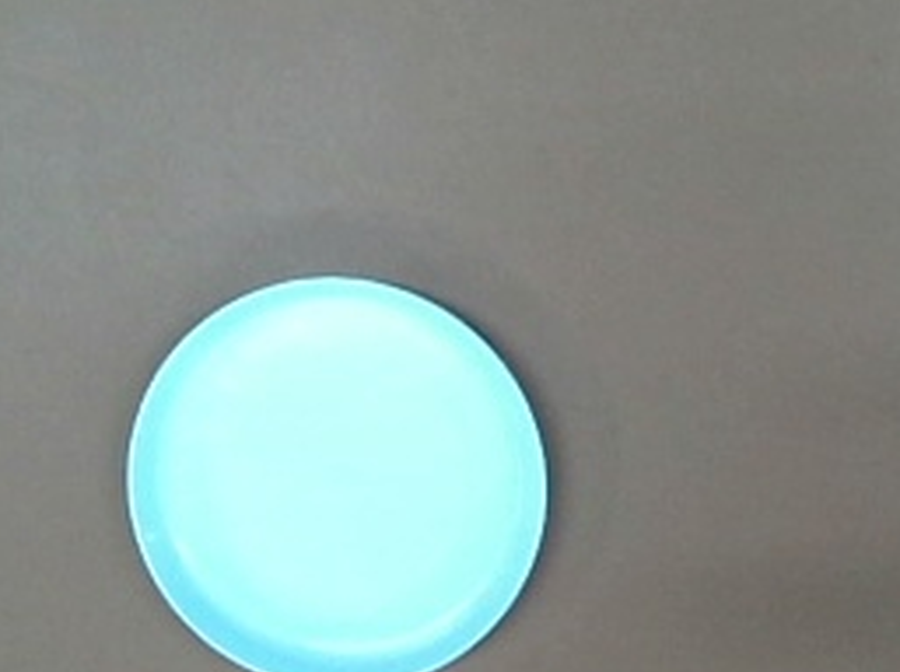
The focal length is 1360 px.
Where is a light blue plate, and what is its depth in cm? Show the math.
Location: (341, 460)
Endpoints: (189, 336), (486, 632)
Size in the image = √((486 − 189)² + (632 − 336)²) = 419 px
Real size ≈ 18.6 cm
Distance from the camera = focal length × real size / size in the image = 1360 × 18.6 / 419 = 60.4 cm
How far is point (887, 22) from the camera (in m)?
0.578
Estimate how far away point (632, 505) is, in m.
0.619
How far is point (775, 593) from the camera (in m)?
0.626
